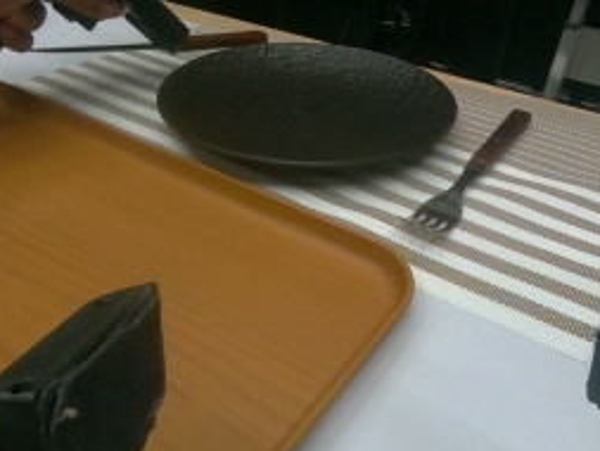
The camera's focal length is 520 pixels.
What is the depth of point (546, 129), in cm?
39.2
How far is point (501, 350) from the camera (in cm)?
22.6
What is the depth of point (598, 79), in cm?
156.8
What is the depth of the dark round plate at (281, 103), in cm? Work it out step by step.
Real size ≈ 20.4 cm
Edges: (160, 104), (456, 104)
Apparent size = 456 - 160 = 296 px
Distance = focal length × real size / apparent size = 520 × 20.4 / 296 = 35.8 cm
